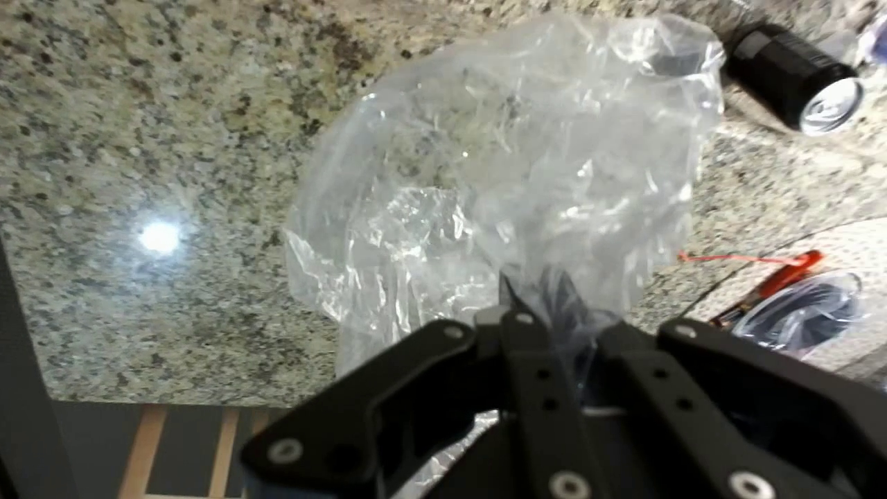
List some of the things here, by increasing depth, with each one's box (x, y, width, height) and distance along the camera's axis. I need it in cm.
- black soda can: [727, 24, 136, 111], 35.6 cm
- orange and black tool: [710, 250, 115, 79], 60.5 cm

